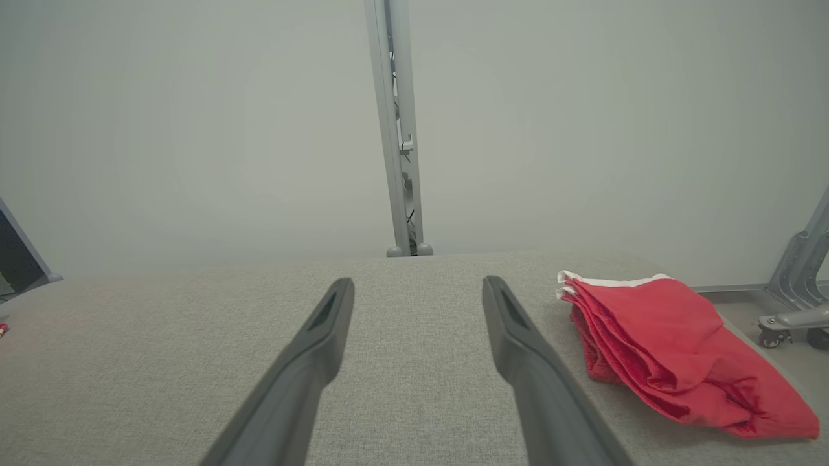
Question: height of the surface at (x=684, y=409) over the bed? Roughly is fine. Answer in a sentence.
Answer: The surface at (x=684, y=409) is 3 centimetres above the bed.

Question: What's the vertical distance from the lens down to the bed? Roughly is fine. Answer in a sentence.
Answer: The camera is 22 centimetres above the bed.

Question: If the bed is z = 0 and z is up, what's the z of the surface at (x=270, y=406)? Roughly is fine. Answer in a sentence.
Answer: Measured up from the bed, the surface at (x=270, y=406) is at 17 centimetres.

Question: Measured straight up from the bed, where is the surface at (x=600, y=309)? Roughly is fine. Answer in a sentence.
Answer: Measured up from the bed, the surface at (x=600, y=309) is at 5 centimetres.

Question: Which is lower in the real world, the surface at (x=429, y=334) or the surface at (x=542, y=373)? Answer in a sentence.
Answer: Of the surface at (x=429, y=334) and the surface at (x=542, y=373), the surface at (x=429, y=334) is lower.

